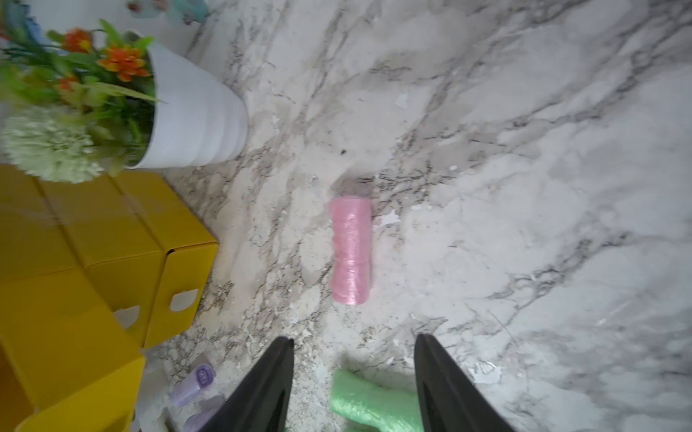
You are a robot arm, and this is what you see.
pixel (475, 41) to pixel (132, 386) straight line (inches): 16.0
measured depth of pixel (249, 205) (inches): 13.7
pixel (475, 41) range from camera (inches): 7.9
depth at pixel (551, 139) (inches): 7.2
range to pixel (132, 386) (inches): 8.4
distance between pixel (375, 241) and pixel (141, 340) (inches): 14.8
